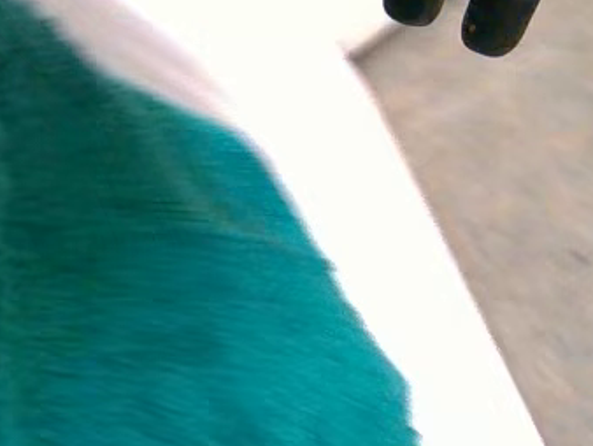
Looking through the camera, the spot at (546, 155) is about 706mm away.
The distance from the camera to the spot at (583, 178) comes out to 677mm.
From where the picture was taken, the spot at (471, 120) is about 767mm away.
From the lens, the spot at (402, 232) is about 652mm away.
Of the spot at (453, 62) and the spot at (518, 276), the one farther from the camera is the spot at (453, 62).
